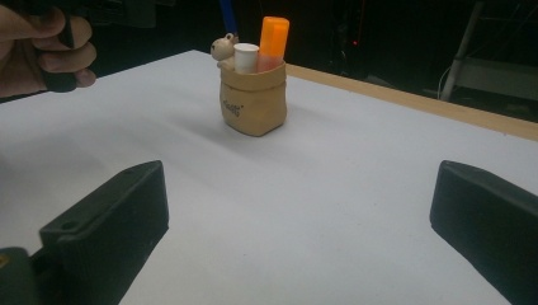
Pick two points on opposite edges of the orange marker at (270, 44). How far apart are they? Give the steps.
Actual span ≈ 2.7 cm
Edges: (260, 43), (286, 46)
Apparent span = √((286 − 260)² + (46 − 43)²) = 26 px
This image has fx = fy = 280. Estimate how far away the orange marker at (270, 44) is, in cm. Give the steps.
Distance = focal length × actual span ÷ apparent span = 280 × 2.7 ÷ 26 = 29.1 cm
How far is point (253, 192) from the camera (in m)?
0.252
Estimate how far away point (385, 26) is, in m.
1.730
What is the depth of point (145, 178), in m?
0.076
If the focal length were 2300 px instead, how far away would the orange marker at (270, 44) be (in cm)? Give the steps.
Distance = focal length × actual span ÷ apparent span = 2300 × 2.7 ÷ 26 = 238.8 cm
